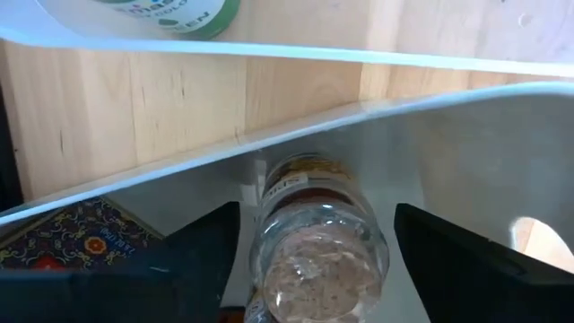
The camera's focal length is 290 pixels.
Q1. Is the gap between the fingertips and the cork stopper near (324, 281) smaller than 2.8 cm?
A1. no

